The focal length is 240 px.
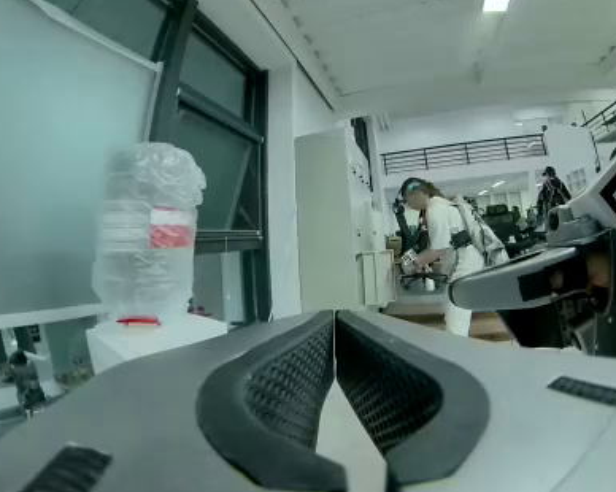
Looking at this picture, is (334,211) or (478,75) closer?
(334,211)

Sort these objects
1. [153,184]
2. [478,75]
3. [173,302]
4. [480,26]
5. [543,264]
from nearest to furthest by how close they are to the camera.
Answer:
[543,264], [153,184], [173,302], [480,26], [478,75]

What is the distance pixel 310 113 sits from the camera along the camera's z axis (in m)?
2.13

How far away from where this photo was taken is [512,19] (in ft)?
3.55

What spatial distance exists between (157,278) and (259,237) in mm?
1336

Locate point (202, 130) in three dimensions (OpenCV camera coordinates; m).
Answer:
(-0.732, -0.750, 1.440)

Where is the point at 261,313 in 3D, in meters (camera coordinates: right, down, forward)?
(-0.385, 0.561, 1.998)

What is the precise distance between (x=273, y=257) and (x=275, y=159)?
2.641 ft

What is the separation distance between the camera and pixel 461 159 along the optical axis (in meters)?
4.92

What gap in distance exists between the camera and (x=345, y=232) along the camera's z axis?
166.6 centimetres

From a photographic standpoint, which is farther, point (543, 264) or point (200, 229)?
point (200, 229)

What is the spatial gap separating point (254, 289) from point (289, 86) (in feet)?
5.82

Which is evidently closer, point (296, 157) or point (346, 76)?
point (296, 157)

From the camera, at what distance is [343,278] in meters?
1.69

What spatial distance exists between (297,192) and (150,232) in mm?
1361

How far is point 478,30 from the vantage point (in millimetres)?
1356

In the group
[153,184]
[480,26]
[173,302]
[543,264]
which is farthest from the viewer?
[480,26]

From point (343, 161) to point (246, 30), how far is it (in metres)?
1.31

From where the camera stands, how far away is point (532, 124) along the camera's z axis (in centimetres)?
404.6

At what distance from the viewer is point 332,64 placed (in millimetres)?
2136

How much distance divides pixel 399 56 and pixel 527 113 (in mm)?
5143

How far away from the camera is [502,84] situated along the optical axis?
194.3 cm

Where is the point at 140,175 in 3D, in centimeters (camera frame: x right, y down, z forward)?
(-42.1, -15.8, 52.1)
